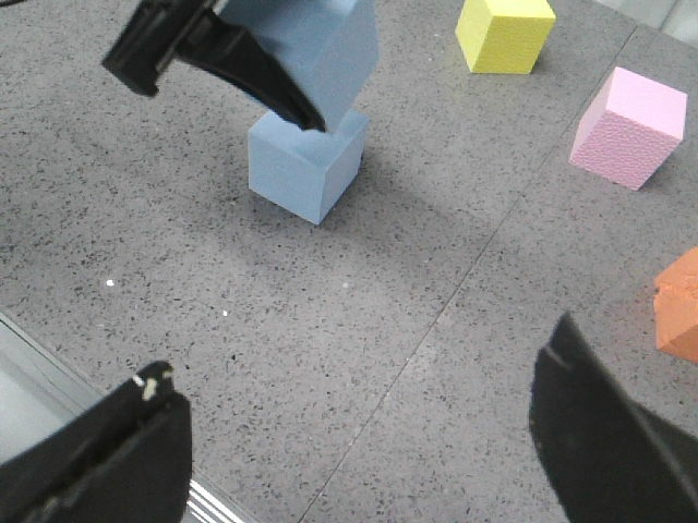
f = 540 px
closest to end effector among the held block at pixel (316,44) and the standing block at pixel (305,163) ... the held block
